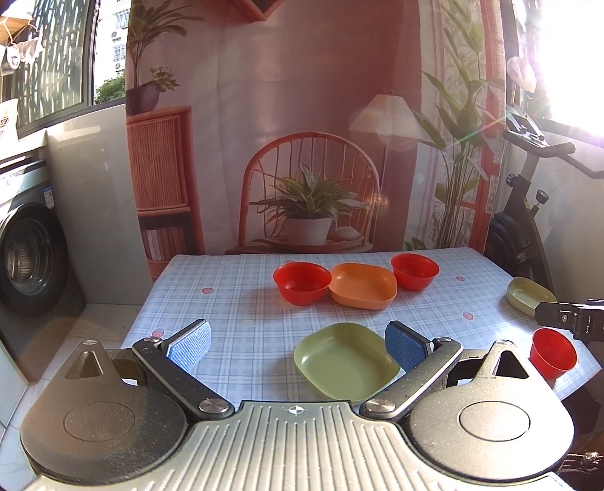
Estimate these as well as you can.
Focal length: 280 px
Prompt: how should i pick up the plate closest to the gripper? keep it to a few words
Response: pinch it by the raised rim

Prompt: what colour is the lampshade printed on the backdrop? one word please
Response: white

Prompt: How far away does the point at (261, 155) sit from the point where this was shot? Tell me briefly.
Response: Looks like 29.0 inches.

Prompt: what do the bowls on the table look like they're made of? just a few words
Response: smooth, hard plastic

